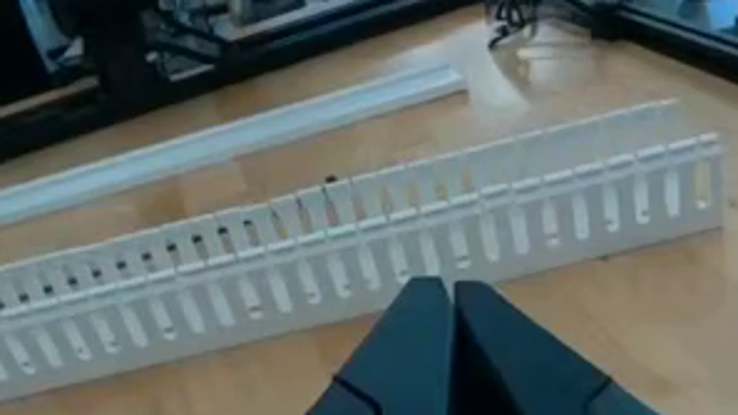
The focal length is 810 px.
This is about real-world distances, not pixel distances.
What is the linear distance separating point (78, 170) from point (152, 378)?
273 mm

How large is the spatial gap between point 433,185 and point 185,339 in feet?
0.544

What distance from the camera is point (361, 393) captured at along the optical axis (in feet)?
0.239

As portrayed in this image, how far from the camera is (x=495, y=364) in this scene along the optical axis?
79 mm

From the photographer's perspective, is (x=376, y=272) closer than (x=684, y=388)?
No

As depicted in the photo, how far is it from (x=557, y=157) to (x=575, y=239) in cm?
8.4

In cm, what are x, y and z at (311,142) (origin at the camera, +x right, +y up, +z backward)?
(-4.0, 4.6, -57.2)

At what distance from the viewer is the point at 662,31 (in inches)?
22.21

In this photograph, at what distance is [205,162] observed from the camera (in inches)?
22.95

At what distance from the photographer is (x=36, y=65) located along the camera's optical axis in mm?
1052

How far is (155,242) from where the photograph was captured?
1.489 ft

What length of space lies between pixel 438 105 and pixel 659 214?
0.225m

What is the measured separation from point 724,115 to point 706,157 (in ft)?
0.425

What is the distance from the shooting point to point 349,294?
0.394m

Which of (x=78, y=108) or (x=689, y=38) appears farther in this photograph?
(x=78, y=108)

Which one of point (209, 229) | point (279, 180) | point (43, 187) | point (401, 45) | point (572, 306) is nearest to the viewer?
point (572, 306)

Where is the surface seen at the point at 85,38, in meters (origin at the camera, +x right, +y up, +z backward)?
(-0.245, 0.147, -0.691)

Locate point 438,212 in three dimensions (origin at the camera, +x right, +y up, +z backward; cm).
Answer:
(3.2, -0.2, -37.5)

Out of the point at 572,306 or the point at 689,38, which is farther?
the point at 689,38

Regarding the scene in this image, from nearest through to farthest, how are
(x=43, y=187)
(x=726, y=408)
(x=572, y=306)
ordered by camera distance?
1. (x=726, y=408)
2. (x=572, y=306)
3. (x=43, y=187)

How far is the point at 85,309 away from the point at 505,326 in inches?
12.86

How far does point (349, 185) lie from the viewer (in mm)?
459

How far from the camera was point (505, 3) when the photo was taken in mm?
683
